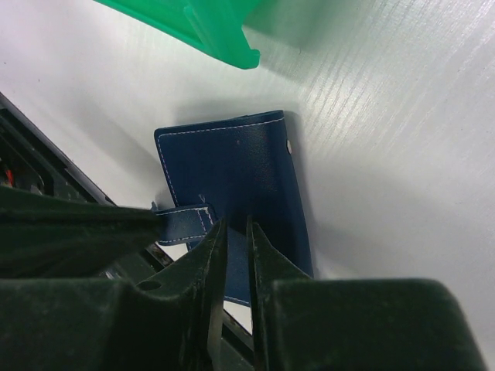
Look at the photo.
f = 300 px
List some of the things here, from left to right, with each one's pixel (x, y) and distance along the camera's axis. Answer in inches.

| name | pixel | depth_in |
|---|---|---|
| green plastic basket | [213, 27] | 3.4 |
| dark blue leather wallet | [233, 170] | 5.5 |

